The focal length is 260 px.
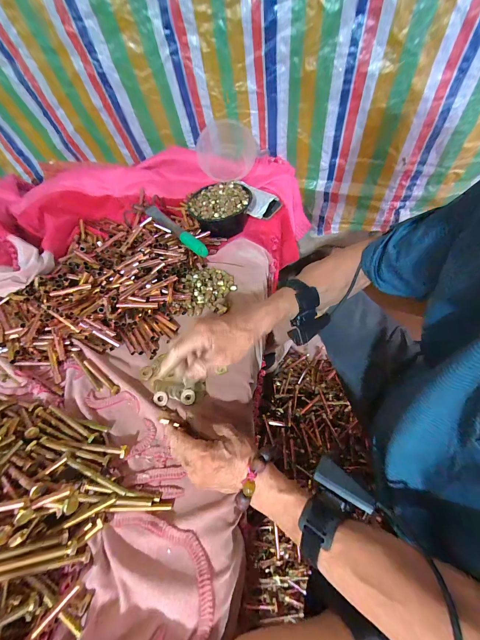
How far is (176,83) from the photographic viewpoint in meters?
0.686

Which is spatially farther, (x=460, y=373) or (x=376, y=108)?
(x=376, y=108)

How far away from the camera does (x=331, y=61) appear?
640 mm

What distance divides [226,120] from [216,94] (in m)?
0.062

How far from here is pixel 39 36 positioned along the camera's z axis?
61.4 cm

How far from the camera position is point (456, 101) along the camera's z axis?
24.66 inches

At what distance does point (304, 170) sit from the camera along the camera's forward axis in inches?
34.97

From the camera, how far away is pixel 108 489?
34.8 cm

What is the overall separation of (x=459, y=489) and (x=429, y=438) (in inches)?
1.89

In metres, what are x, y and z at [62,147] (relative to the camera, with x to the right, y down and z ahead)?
(-0.602, -0.585, 0.878)

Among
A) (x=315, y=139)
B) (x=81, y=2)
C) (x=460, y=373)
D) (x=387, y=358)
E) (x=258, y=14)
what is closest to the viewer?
(x=460, y=373)

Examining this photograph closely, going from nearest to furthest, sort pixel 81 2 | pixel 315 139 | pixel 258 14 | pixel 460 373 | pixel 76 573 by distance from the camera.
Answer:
1. pixel 460 373
2. pixel 76 573
3. pixel 81 2
4. pixel 258 14
5. pixel 315 139

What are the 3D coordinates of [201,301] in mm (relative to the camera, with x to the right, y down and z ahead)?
(-84, -41, 557)

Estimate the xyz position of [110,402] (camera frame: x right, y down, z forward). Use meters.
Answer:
(-0.223, 0.143, 0.447)

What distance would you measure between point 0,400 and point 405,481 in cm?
65.1

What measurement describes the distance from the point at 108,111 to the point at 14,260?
1.641ft

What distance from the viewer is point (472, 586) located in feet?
0.718

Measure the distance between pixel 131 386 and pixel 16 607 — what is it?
0.860 feet

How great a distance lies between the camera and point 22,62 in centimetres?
67.1

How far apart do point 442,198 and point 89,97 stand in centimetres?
107.9

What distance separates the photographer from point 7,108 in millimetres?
774

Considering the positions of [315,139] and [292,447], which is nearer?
[292,447]

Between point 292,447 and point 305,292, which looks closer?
point 305,292
